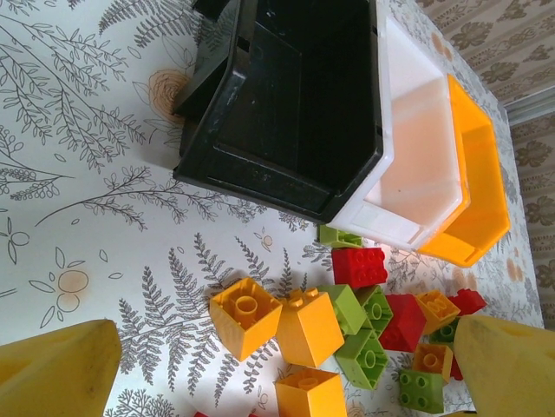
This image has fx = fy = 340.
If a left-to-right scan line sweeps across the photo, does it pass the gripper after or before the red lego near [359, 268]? before
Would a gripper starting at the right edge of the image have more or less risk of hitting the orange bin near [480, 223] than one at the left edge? more
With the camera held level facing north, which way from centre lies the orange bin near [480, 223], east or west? east
